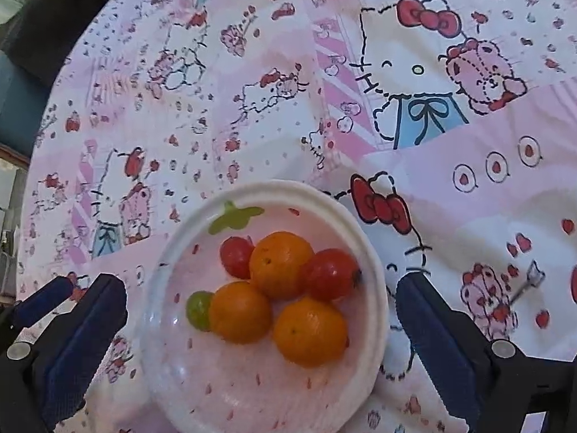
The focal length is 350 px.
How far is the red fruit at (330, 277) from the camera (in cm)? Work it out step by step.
True size ≈ 2.9 cm
Edge pixels: (320, 251), (338, 298)
Size in the image = √((338 − 320)² + (298 − 251)²) = 50 px
Distance from the camera = focal length × true size ÷ size in the image = 350 × 2.9 ÷ 50 = 20.3 cm
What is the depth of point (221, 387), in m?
0.230
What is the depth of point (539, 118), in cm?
15.6
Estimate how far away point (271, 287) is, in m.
0.214
